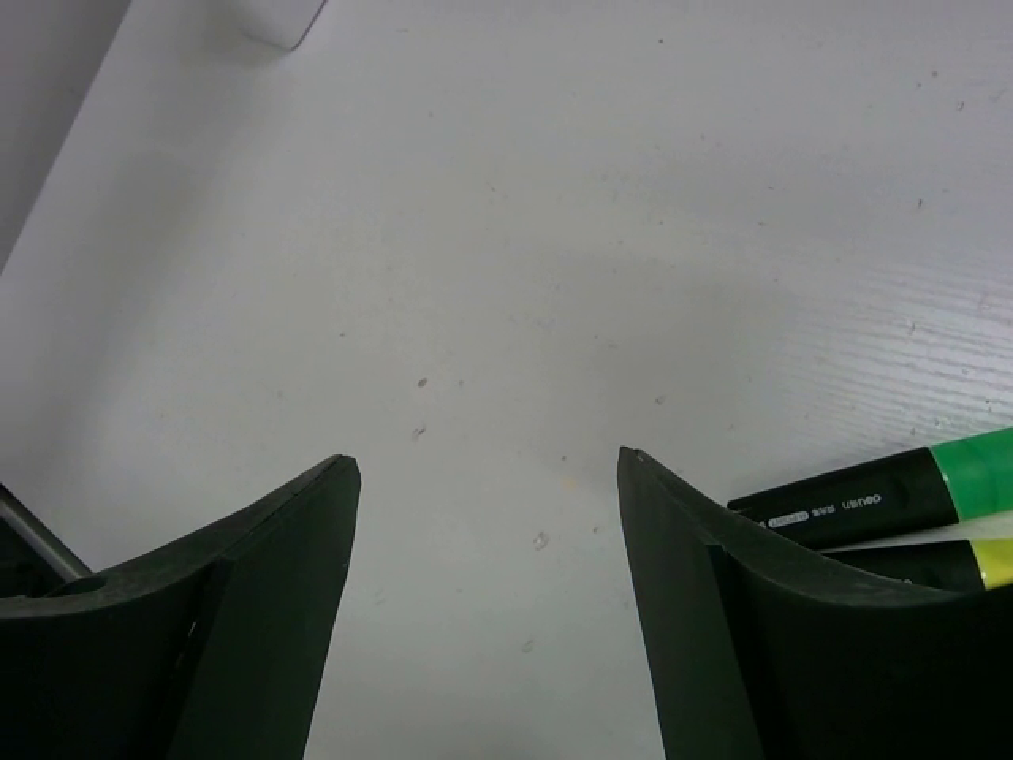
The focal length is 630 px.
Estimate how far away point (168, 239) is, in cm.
48.6
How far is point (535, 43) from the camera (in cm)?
36.2
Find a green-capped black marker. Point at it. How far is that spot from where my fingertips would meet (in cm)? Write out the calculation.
Where the fingertips would meet: at (487, 465), depth ≈ 14.9 cm
Green-capped black marker: at (955, 482), depth ≈ 20.8 cm
Ahead = object depth − fingertip depth = 20.8 − 14.9 = 5.9 cm
Right of the fingertips ≈ 15.5 cm
Down from the fingertips ≈ 1.4 cm
Straight-line distance = √(ahead² + right² + down²) = √(5.9² + 15.5² + 1.4²) = 16.6 cm
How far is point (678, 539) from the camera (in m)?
0.098
